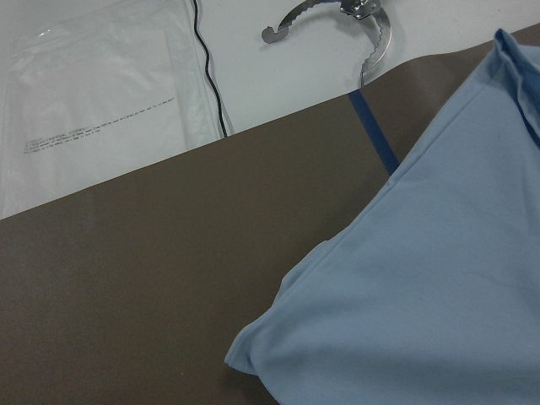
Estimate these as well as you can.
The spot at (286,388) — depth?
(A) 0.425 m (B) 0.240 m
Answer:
(B)
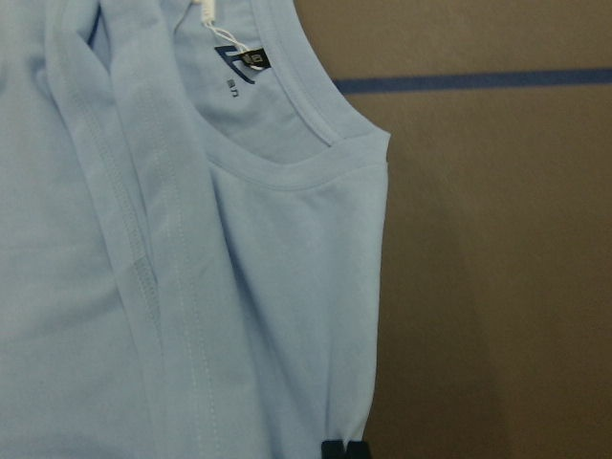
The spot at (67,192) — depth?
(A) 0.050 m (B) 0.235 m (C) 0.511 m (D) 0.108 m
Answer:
(B)
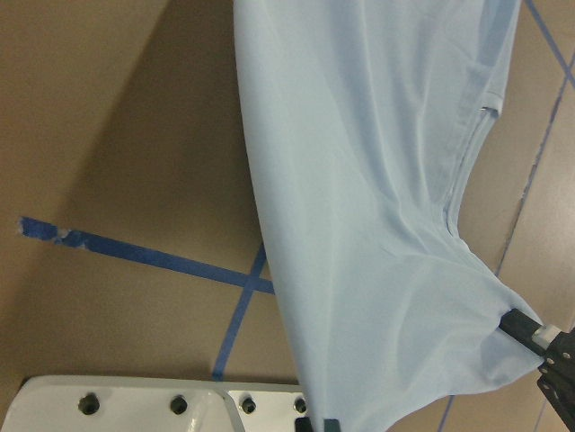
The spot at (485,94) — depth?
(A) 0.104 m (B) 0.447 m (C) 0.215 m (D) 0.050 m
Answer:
(B)
